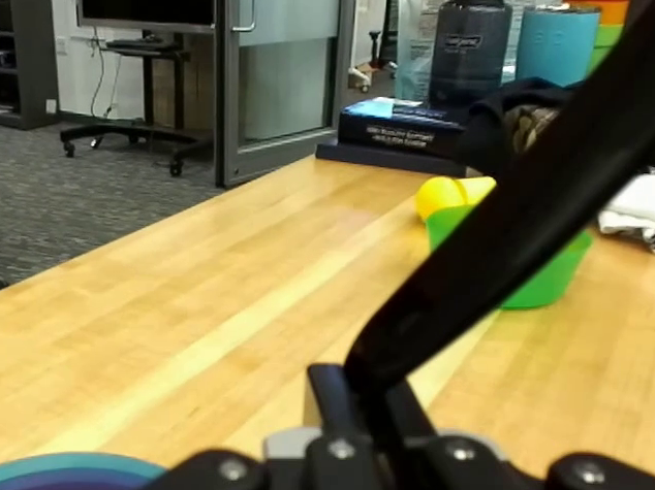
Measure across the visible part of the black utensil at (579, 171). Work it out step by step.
True size ≈ 1.3 cm
Edge pixels: (540, 137), (610, 198)
Apparent size = √((610 - 540)² + (198 - 137)²) = 93 px
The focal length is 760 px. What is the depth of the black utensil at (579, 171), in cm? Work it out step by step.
Depth = focal length × true size / apparent size = 760 × 1.3 / 93 = 10.6 cm
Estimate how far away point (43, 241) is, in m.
3.557
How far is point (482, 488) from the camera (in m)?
0.114
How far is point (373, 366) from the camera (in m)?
0.143
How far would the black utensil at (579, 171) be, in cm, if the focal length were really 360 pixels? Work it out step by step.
Depth = focal length × true size / apparent size = 360 × 1.3 / 93 = 5.0 cm
